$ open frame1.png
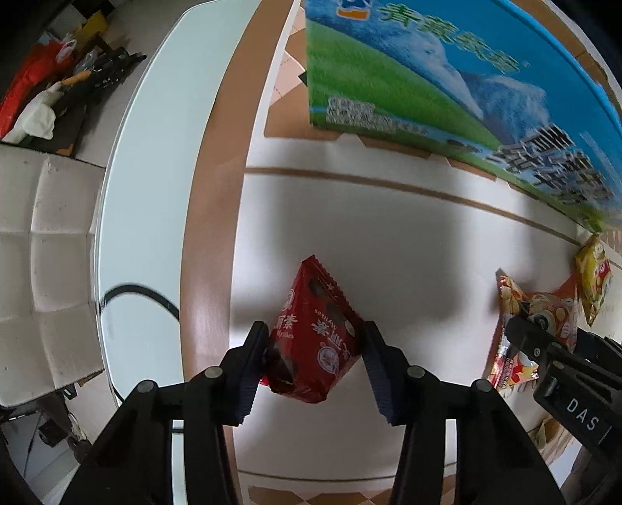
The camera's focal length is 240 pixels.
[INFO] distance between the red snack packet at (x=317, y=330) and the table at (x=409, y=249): 7 cm.
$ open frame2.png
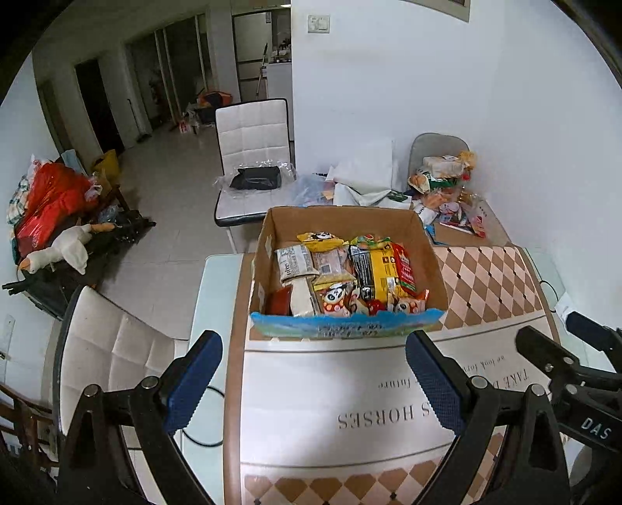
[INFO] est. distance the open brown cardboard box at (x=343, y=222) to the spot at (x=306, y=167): 78 cm.
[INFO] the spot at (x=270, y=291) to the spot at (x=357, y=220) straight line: 25 cm.
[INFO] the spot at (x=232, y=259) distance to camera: 56 cm.
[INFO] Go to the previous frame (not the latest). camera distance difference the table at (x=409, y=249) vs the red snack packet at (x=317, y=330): 2 cm.
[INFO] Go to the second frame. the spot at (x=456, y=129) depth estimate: 94 cm.
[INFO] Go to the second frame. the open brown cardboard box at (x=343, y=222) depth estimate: 53 cm.
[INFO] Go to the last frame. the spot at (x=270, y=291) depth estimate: 50 cm.
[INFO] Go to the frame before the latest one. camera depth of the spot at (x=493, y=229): 12 cm.
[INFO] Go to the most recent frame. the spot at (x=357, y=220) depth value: 53 cm.
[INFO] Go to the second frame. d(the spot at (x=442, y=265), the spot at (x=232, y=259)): 53 cm.
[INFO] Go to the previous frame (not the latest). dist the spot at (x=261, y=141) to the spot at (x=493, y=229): 15 cm.
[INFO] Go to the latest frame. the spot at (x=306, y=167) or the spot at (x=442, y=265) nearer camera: The spot at (x=442, y=265).
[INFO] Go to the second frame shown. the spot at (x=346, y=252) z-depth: 54 cm.
